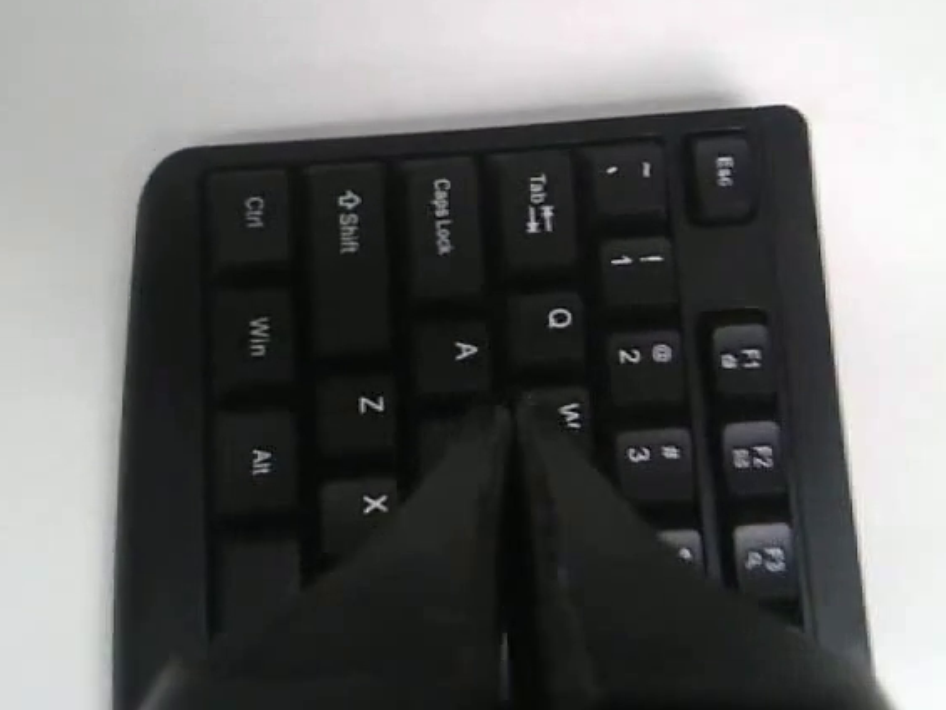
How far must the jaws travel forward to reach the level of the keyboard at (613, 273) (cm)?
I'd say 5.1 centimetres.
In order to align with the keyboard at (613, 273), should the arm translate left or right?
I'm going with right.
